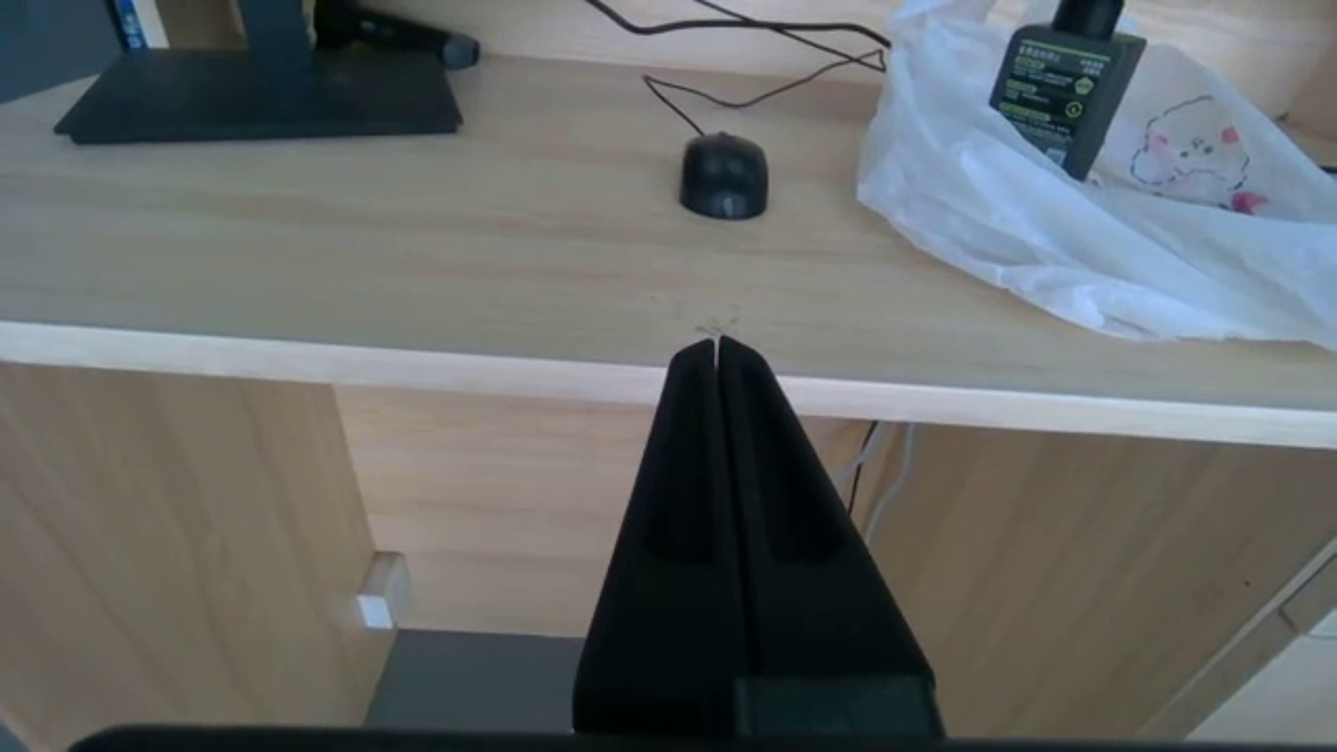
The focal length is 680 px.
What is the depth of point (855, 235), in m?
0.394
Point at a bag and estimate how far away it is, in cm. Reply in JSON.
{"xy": [1173, 249], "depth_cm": 29.5}
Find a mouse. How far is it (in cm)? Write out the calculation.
Location: (725, 176)
Edge pixels: (682, 176), (767, 176)
Size in the image = 767 − 682 = 85 px
Real size ≈ 5.2 cm
Distance from the camera = focal length × real size ÷ size in the image = 680 × 5.2 ÷ 85 = 41.6 cm
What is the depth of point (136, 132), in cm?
42.2
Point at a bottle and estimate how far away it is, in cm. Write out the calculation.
Location: (1070, 63)
Edge pixels: (1007, 50), (1120, 99)
Size in the image = √((1120 − 1007)² + (99 − 50)²) = 123 px
Real size ≈ 7.1 cm
Distance from the camera = focal length × real size ÷ size in the image = 680 × 7.1 ÷ 123 = 39.3 cm
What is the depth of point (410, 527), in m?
1.051
